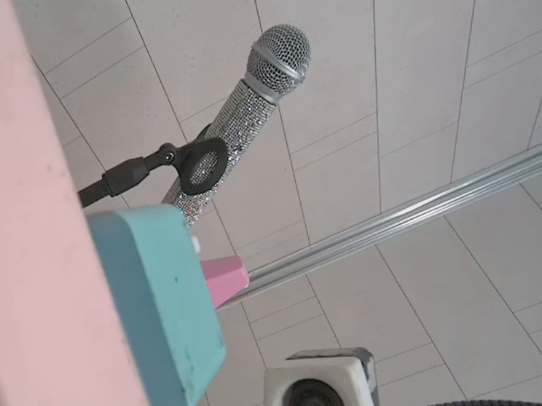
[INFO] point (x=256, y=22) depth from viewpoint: 67.4 centimeters
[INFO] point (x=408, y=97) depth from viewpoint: 87.3 centimeters
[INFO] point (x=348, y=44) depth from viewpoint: 75.9 centimeters
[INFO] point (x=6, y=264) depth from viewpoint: 5.3 centimeters
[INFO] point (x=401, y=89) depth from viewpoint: 85.3 centimeters
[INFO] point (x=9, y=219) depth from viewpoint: 5.5 centimeters
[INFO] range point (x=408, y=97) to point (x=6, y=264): 86.0 centimeters
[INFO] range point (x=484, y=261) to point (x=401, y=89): 34.8 centimeters
